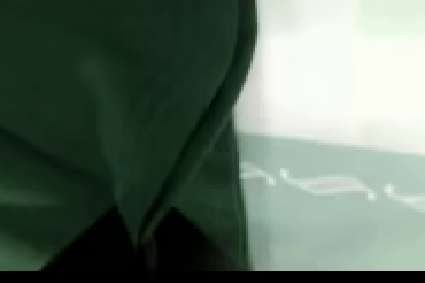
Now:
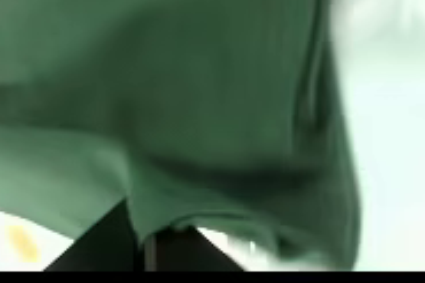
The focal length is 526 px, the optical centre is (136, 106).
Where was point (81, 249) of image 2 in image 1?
on the gripper
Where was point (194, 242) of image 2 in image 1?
on the gripper
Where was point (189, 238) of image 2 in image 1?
on the gripper
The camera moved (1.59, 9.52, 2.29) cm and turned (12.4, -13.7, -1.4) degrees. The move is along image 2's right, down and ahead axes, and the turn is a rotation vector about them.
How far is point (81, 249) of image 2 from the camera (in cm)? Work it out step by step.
Match in image 1: it moves with the camera, so can't triangulate
Depth ≈ 14.3 cm
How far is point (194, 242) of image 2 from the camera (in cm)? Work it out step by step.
Match in image 1: it moves with the camera, so can't triangulate
Depth ≈ 14.8 cm
